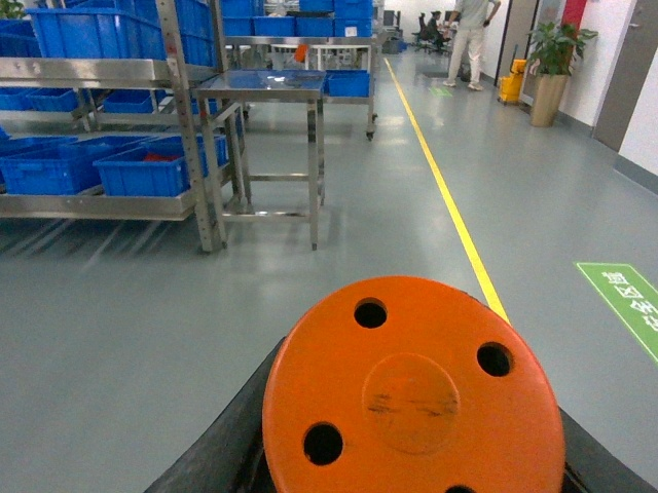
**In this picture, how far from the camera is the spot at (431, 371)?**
Roughly 67mm from the viewpoint.

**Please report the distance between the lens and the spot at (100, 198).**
It's roughly 1801mm from the lens.

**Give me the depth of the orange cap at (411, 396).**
Maybe 66mm.

